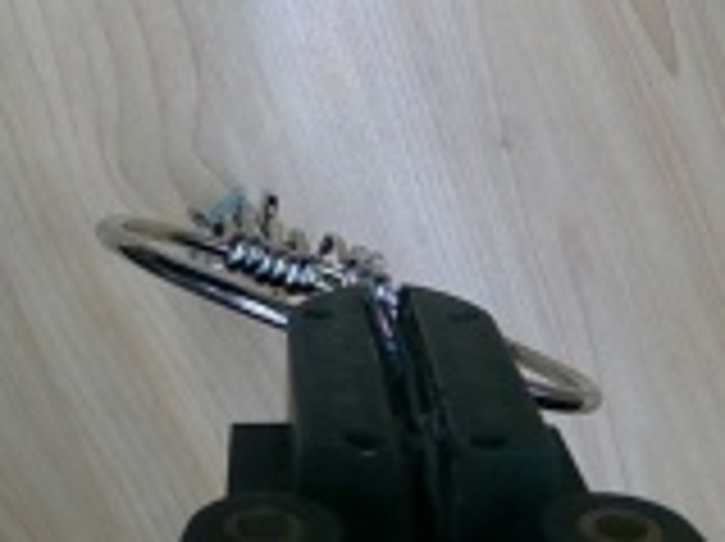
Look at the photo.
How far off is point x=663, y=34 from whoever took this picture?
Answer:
344 millimetres or so.
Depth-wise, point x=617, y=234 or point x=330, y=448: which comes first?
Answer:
Point x=330, y=448 sits closer.
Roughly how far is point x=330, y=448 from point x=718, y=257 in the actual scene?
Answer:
The distance is about 300 millimetres.
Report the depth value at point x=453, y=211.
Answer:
337 millimetres or so.
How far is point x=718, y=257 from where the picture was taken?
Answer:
Its depth is about 353 millimetres.
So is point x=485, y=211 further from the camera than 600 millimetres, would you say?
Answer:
No
